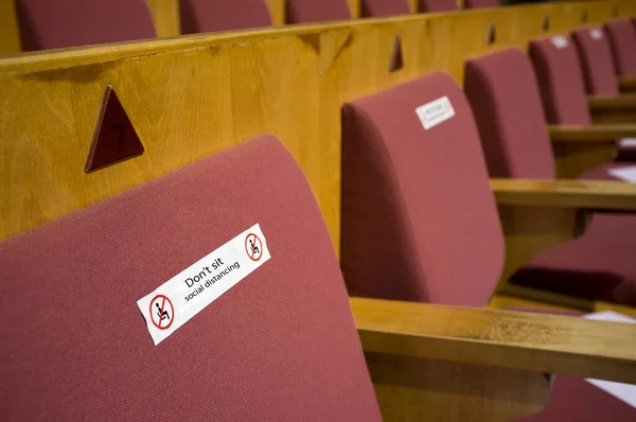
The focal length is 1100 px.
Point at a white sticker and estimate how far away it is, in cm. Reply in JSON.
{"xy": [202, 283], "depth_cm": 109.0}
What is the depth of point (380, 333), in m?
1.394
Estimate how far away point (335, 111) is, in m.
1.548
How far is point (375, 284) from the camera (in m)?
1.609
